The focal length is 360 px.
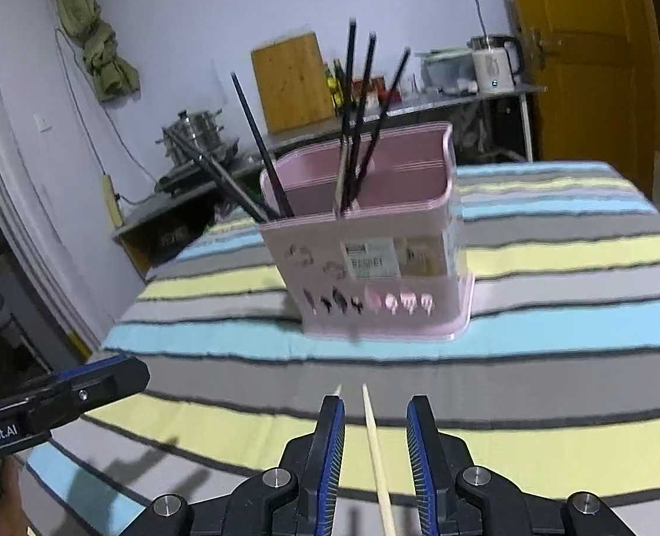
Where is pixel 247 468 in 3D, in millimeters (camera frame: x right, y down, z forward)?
(-60, 134, 215)

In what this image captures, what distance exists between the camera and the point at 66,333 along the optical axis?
1.116 meters

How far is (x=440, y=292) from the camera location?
0.242 m

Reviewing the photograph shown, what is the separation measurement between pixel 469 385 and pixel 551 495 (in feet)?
0.302

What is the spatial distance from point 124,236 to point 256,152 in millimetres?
666

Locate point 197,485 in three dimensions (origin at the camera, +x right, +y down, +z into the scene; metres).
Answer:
(-0.101, 0.150, 0.214)

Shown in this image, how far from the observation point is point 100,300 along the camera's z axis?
1.204 metres

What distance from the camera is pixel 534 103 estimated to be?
4.150 ft

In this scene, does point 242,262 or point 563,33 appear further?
point 563,33

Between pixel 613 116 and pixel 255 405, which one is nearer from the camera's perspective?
pixel 255 405

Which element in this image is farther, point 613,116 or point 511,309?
point 613,116

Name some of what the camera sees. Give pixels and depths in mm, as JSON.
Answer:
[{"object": "pink utensil holder", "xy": [370, 258], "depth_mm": 246}, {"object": "cutting board", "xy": [290, 82], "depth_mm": 1496}, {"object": "kettle", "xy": [496, 64], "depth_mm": 1100}]

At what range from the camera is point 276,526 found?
61 mm

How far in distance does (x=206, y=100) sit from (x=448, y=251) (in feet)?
5.563

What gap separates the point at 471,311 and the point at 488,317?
1.7cm

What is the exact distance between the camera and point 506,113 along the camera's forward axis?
141.0 centimetres

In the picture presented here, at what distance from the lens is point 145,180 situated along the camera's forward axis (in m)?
1.650

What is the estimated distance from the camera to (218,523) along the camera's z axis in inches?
2.46
